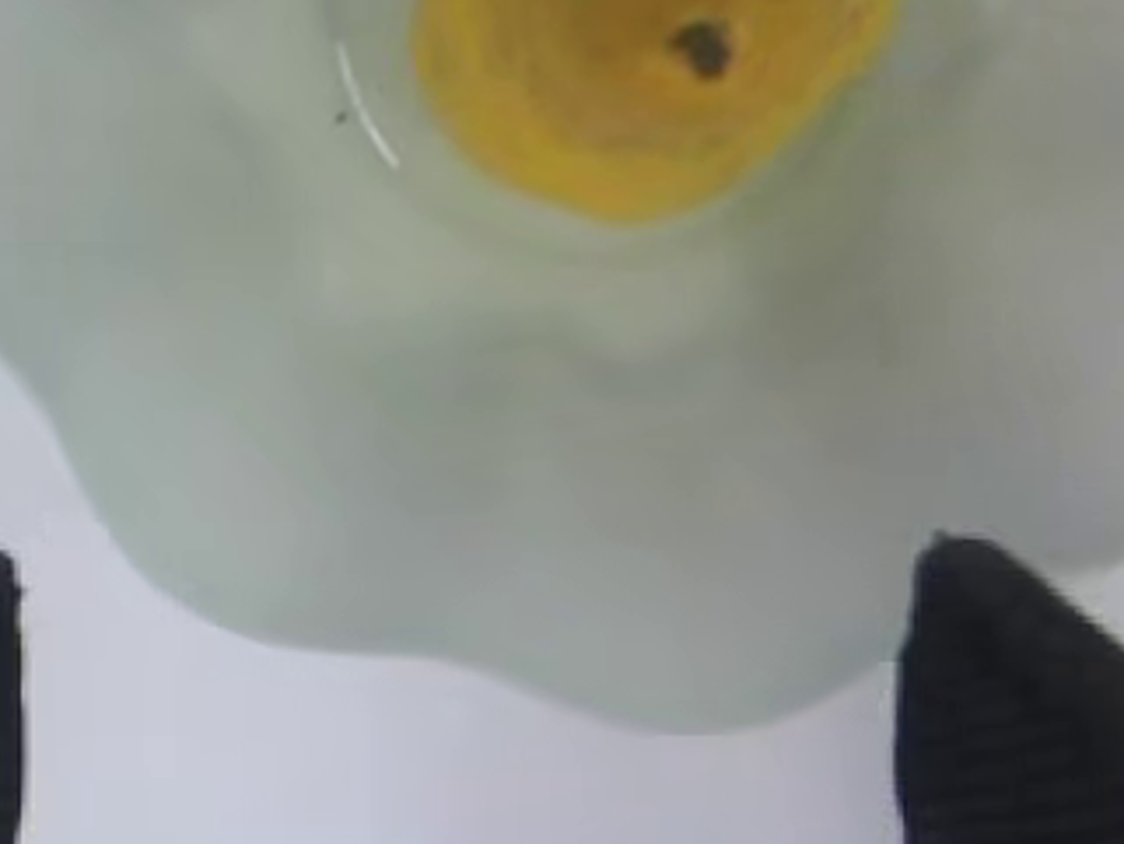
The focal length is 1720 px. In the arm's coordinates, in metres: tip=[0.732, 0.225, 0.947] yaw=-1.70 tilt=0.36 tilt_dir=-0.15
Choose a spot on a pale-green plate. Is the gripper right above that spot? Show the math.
Pale-green plate: at (120, 236)
Where the gripper would land: (443, 390)
Gap right in the image ≈ -0.055 m
Gap up in the image ≈ 0.026 m
Image right, in the arm's axes = (cos(yaw), sin(yaw)) = (cos(-1.70), sin(-1.70)) = (-0.129, -0.992)
Image up, in the arm's axes = (-sin(yaw), cos(yaw)) = (0.992, -0.129)
Move = gap right * image right + gap up * image up = -0.055 * (-0.129, -0.992) + 0.026 * (0.992, -0.129) = (0.033, 0.051) m
Target = tip + move = (0.732, 0.225) + (0.033, 0.051) = (0.765, 0.276) m
Length of the move = sqrt(0.033^2 + 0.051^2) = 0.061 m
Lined up (within 0.02 m)? 0.061 >= 0.02, so no
